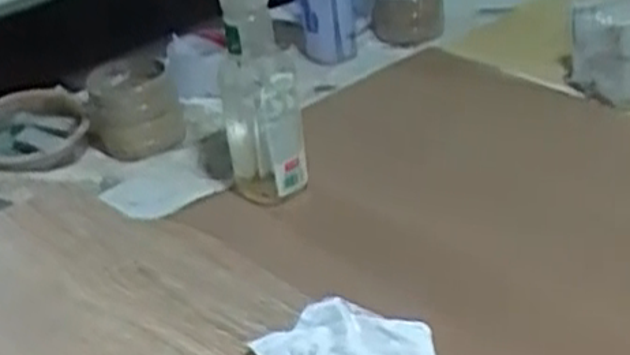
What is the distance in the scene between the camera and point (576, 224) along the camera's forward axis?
0.73m

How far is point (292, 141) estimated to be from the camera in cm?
85.9

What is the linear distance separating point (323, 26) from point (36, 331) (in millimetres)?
818

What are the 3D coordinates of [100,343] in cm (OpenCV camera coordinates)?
(-11.4, 8.8, 50.0)

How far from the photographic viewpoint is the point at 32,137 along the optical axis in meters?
1.05

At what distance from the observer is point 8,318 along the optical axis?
1.721 ft

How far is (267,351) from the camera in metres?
0.46

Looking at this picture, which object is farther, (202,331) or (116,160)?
(116,160)

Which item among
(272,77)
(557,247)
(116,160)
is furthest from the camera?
(116,160)

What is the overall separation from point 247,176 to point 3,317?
0.39m

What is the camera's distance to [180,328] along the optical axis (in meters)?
0.50

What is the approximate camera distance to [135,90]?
102.6 cm

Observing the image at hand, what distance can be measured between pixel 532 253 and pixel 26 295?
0.41 m

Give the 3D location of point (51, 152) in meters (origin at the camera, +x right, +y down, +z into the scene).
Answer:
(-0.281, -0.026, 1.025)

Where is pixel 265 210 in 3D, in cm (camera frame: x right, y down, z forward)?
(-4.7, 3.2, 89.6)

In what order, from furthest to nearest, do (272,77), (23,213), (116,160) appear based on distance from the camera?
(116,160) → (272,77) → (23,213)

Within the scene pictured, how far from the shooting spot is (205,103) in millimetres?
1111

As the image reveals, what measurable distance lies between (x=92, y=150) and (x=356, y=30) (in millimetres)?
377

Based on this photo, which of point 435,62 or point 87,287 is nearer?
point 87,287

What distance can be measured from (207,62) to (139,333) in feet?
2.14

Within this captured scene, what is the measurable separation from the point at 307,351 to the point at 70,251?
204 mm

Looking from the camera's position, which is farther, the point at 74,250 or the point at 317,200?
the point at 317,200

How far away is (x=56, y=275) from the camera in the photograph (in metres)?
0.56
